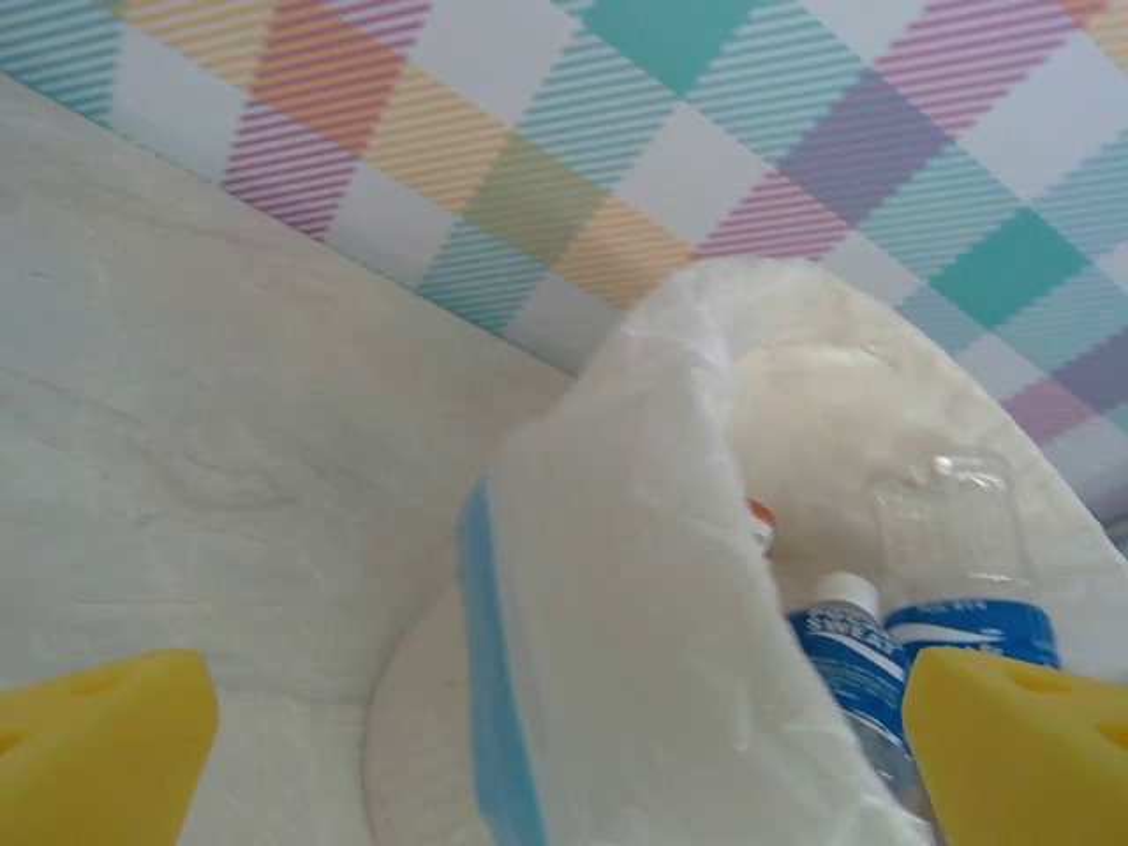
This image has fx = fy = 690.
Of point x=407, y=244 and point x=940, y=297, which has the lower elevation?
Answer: point x=407, y=244
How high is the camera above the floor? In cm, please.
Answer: 39.3
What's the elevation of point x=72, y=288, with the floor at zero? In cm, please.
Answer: 0.0
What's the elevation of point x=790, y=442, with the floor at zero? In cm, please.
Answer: 20.8
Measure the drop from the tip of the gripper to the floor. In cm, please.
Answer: 31.5
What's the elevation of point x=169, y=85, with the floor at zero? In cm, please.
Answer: 4.9
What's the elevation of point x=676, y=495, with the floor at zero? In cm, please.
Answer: 28.8
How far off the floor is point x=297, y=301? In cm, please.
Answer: 0.0
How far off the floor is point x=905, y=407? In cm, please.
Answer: 26.4
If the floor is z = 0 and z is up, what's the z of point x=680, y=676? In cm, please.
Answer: 27.1
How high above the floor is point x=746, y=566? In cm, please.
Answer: 29.5
